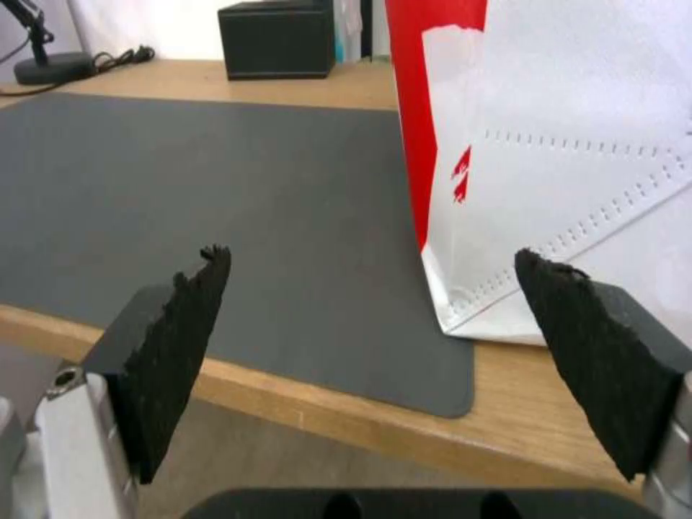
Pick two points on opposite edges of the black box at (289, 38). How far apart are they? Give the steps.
Actual size ≈ 21.4 cm
Opposite edges: (222, 40), (334, 38)
Apparent size = sqrt((334 - 222)^2 + (40 - 38)^2) = 112 px
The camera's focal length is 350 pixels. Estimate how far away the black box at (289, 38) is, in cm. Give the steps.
Depth = focal length * actual size / apparent size = 350 * 21.4 / 112 = 66.9 cm
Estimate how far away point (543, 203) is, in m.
0.180
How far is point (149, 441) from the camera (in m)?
0.078
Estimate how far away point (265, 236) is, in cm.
32.0
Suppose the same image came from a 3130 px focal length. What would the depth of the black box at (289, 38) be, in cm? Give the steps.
Depth = focal length * actual size / apparent size = 3130 * 21.4 / 112 = 598.1 cm
